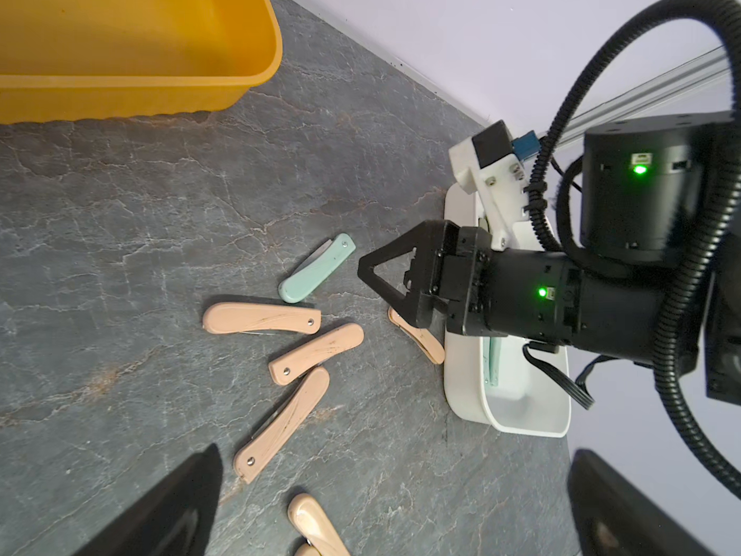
Along the gripper's pointing direction, the black ribbed hose at (740,38) lies ahead of the fingertips by 75 mm.
The move that takes the tool tip to the yellow box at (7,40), in its own frame, is 235 mm to the left, 108 mm up and 196 mm forward.
In image space, the end effector points at the black ribbed hose at (740,38) after moving up.
